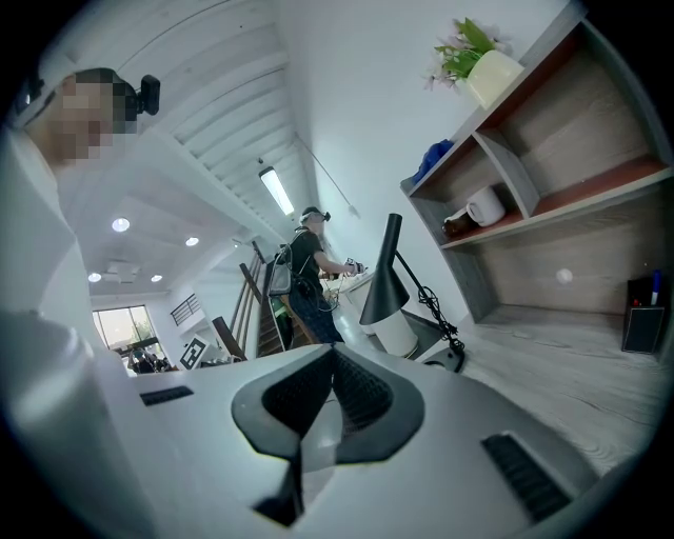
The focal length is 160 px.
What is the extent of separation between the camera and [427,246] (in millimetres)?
838

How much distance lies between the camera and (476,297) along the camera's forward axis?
48.9 centimetres

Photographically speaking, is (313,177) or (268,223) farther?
(268,223)

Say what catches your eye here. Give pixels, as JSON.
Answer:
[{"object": "thin stem", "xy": [410, 272]}, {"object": "cord", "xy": [449, 328]}]

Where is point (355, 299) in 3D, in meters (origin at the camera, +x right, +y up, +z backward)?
(0.142, -0.239, -1.228)

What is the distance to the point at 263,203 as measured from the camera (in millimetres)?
2606

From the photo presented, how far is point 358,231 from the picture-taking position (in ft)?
5.870

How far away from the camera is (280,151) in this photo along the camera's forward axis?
5.775 ft

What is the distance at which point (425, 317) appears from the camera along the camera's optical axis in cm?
132.6

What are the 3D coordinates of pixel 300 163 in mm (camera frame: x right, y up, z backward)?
(-575, 1656, -2187)

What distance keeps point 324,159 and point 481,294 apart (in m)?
1.691

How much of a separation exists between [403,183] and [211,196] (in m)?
2.054

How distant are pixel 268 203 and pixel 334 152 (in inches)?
78.18

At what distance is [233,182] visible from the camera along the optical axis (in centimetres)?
177.1

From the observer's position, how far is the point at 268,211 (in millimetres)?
2900

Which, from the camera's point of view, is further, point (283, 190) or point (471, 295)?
point (283, 190)

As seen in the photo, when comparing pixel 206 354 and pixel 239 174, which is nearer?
pixel 206 354

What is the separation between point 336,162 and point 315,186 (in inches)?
50.68
